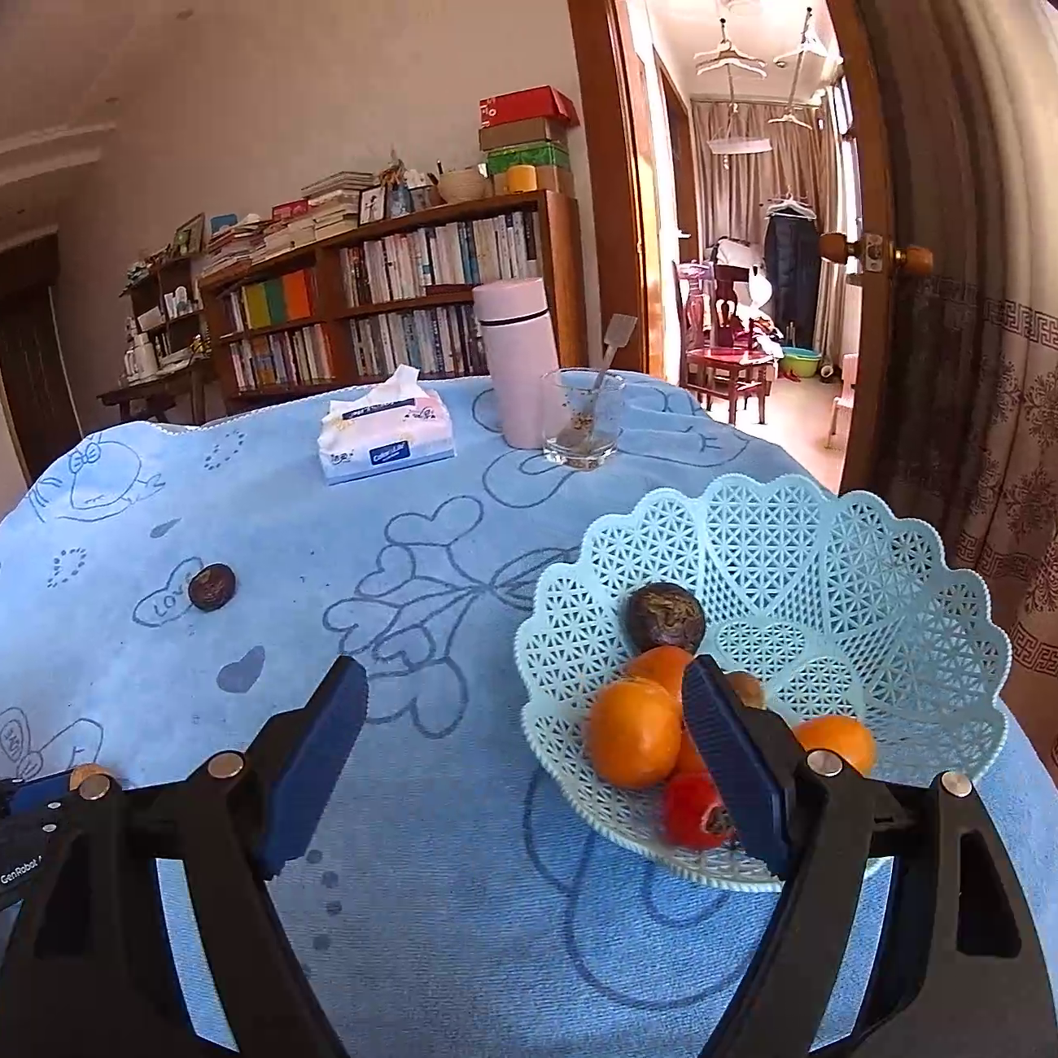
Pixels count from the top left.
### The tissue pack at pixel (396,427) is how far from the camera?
Approx. 44.0 cm.

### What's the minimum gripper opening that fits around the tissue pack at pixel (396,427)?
Approx. 12.1 cm.

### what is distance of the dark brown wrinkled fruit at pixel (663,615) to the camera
Approx. 22.4 cm.

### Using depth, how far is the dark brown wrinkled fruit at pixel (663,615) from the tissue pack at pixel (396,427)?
Approx. 31.1 cm.

